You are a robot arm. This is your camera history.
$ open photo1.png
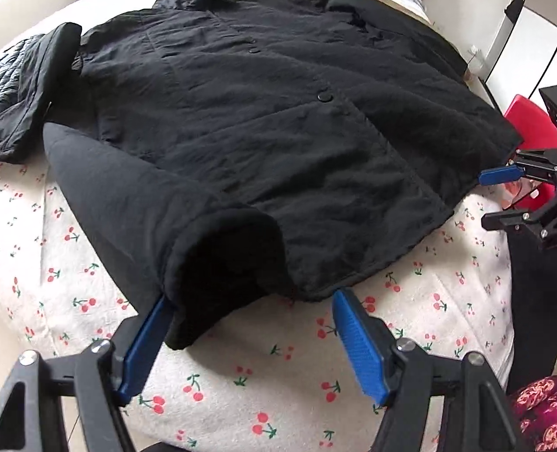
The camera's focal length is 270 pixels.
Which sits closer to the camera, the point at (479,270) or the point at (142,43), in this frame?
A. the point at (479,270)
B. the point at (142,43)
A

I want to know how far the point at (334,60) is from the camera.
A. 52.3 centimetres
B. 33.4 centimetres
B

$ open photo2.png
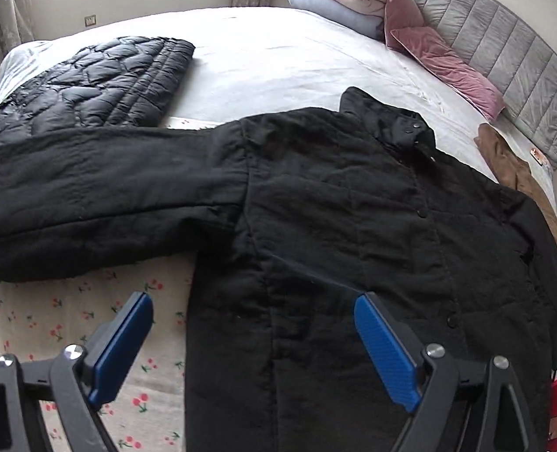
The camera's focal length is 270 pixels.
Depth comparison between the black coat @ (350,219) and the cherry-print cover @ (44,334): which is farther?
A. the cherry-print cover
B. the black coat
B

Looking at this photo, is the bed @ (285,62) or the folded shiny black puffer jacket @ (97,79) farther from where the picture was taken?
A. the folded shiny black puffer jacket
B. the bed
B

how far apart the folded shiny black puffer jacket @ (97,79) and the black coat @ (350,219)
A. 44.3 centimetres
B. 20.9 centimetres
A

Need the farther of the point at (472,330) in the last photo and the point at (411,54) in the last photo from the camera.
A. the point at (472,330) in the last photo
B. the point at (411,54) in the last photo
B

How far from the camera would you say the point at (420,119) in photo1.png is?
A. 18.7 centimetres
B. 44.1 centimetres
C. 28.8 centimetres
C

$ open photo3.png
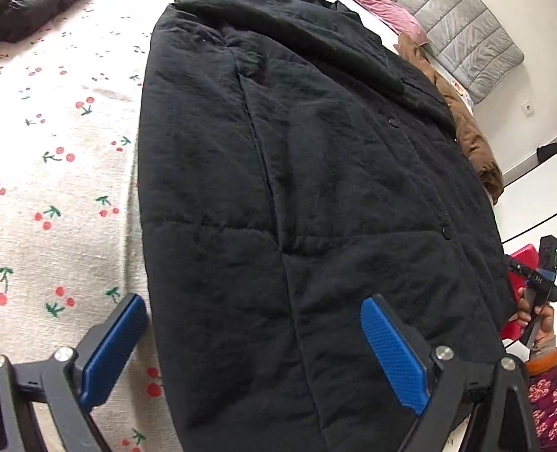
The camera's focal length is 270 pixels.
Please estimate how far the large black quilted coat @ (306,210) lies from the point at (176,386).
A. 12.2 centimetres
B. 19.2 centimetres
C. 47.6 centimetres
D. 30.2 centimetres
A

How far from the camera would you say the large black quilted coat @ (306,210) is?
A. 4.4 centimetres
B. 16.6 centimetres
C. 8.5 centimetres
B

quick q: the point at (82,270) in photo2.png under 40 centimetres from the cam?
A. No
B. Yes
B

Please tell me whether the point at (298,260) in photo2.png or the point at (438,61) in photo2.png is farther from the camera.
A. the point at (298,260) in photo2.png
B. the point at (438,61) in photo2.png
B

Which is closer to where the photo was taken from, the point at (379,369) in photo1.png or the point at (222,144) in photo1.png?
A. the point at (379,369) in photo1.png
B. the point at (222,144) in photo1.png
A

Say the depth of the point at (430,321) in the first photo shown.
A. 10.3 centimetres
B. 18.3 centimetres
B

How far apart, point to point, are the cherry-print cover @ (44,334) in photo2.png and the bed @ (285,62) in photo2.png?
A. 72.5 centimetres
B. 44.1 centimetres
A

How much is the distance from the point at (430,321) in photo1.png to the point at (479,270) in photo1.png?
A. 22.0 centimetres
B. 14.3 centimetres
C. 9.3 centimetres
C

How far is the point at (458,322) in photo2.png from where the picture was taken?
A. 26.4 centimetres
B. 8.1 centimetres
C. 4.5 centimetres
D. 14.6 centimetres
A

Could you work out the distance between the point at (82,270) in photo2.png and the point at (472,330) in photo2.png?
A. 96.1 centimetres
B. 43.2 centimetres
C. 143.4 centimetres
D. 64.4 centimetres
B

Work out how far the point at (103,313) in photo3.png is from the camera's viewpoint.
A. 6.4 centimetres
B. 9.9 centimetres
B

